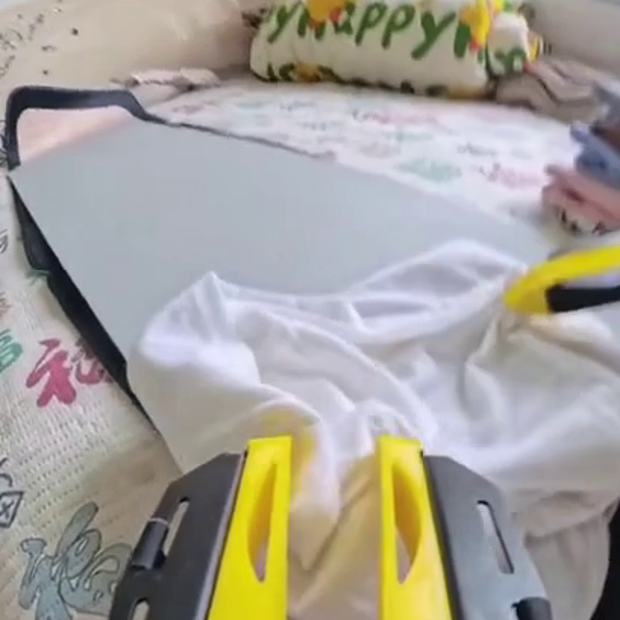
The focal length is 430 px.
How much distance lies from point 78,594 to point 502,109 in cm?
164.1

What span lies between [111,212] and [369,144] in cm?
50.2

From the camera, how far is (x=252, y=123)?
1.117 meters

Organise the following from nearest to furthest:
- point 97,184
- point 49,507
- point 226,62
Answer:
point 49,507
point 97,184
point 226,62

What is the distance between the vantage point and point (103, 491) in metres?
0.235

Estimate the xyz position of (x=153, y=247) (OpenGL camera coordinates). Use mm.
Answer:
(-184, 80, -498)

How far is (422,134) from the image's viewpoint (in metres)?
0.925

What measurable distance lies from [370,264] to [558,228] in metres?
0.314

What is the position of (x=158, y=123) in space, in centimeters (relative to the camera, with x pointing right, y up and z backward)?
(-47.2, 61.2, -128.6)

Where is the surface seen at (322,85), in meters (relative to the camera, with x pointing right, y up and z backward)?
(0.041, 0.920, -1.661)

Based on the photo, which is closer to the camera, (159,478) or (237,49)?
(159,478)

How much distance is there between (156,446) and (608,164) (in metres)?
0.689

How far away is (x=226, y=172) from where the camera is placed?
71.5cm

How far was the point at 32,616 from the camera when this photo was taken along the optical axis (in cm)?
17.7

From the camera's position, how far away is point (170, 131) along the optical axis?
113.5 centimetres

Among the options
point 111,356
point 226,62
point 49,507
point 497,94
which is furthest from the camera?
point 226,62

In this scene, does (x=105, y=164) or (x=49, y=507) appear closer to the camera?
(x=49, y=507)

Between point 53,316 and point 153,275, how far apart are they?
0.389ft

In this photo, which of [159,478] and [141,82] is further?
[141,82]

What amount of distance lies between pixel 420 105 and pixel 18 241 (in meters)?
1.163

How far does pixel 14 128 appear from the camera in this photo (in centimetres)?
120.2

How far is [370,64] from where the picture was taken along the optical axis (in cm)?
153.9

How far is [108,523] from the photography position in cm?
21.6
